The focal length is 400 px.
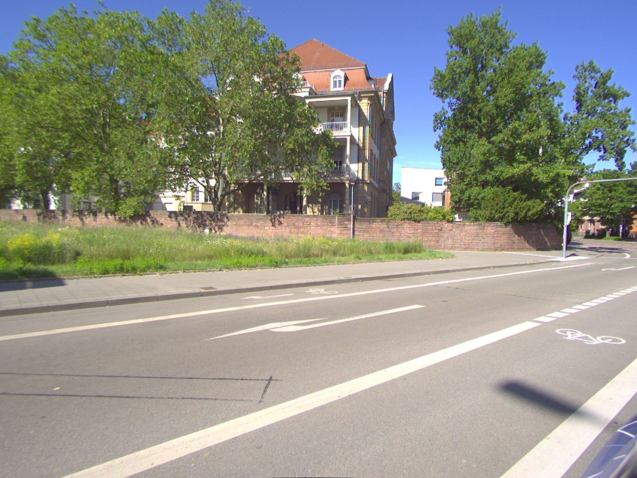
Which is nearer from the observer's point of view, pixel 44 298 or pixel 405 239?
pixel 44 298

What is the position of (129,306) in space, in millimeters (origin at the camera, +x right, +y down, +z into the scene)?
(-3751, 1301, 7830)

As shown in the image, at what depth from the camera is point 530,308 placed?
27.1ft

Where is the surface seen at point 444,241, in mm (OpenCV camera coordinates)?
(9707, 190, 30603)

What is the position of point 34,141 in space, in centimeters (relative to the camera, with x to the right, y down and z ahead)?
(-2559, -846, 3509)

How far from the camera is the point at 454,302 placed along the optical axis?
346 inches

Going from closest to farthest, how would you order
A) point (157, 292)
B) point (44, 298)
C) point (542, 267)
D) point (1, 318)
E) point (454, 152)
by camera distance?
point (1, 318) → point (44, 298) → point (157, 292) → point (542, 267) → point (454, 152)

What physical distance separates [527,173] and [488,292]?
2449 centimetres

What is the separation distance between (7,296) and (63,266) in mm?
2838

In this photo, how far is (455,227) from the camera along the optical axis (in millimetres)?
30784

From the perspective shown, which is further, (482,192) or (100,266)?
(482,192)

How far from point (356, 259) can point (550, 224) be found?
26629 mm

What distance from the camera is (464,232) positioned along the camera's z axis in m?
31.0

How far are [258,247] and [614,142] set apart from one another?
29.5m

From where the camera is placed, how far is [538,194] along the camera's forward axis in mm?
32576

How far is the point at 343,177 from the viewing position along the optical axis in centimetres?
3964

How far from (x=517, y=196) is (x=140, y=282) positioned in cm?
3093

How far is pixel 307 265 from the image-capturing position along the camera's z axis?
1496 centimetres

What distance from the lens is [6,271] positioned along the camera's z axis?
938 cm

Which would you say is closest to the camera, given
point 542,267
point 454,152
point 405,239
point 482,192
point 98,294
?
point 98,294

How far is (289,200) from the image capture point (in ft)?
146

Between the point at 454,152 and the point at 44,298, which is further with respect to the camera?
the point at 454,152

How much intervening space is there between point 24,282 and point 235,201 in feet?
122
